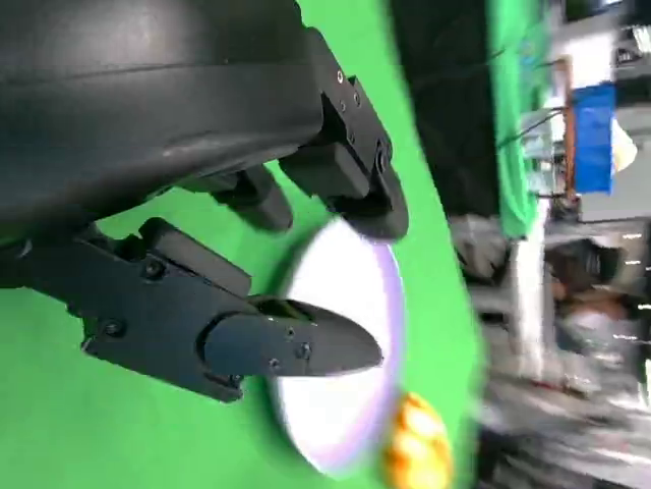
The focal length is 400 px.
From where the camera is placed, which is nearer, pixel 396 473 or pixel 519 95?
pixel 396 473

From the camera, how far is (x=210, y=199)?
23.6 centimetres

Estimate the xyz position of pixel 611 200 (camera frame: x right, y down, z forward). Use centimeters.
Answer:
(83.8, -13.8, 118.3)

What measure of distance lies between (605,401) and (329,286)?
272.9cm

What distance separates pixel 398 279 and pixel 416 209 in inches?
6.29

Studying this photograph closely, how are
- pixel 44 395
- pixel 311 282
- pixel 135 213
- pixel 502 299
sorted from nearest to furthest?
pixel 44 395, pixel 135 213, pixel 311 282, pixel 502 299

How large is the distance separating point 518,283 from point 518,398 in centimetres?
186.5

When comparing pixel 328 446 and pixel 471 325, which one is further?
pixel 471 325

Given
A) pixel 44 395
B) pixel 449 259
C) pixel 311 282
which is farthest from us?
pixel 449 259

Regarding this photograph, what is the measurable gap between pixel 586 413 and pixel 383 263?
2.71 metres

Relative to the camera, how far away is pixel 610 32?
5.431 feet

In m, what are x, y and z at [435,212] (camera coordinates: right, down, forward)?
(0.155, -0.050, 0.596)

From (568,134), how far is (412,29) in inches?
17.71

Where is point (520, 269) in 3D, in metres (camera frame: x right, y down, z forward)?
(0.525, 0.065, 1.107)

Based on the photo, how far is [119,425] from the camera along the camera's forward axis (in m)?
0.18

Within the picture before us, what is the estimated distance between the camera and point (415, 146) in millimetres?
517

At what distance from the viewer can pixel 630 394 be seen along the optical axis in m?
2.27

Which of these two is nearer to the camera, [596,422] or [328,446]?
[328,446]

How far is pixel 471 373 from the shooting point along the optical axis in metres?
0.74

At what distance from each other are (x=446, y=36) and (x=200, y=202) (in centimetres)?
69.4

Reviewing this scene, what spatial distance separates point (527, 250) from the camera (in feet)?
3.80

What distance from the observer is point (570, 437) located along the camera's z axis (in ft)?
7.96

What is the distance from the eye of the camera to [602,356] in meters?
2.38
